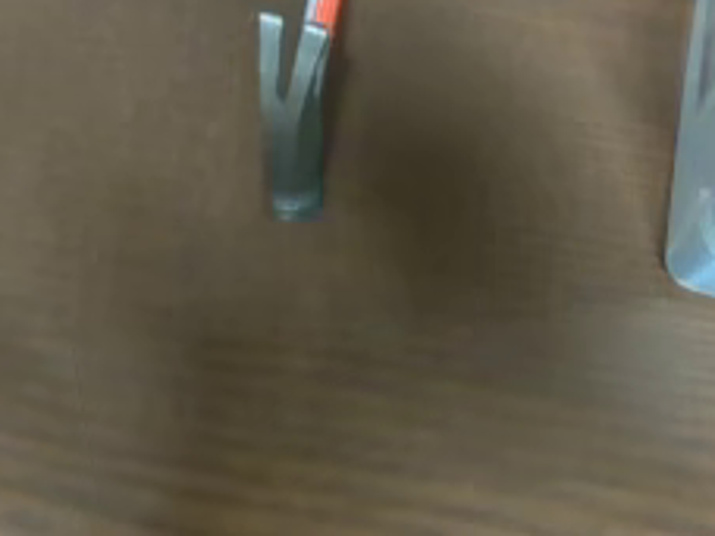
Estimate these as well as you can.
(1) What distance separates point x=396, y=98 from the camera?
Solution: 30.9 cm.
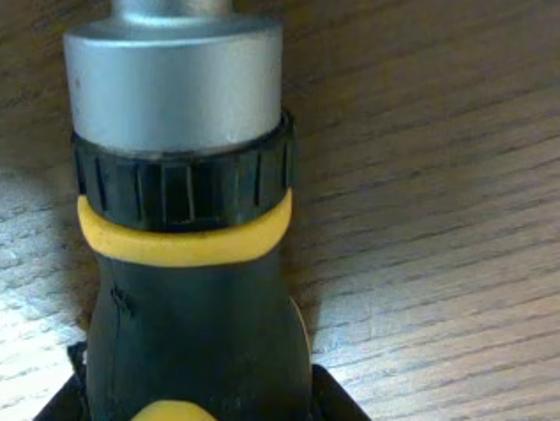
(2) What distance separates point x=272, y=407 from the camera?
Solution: 7.9 cm.
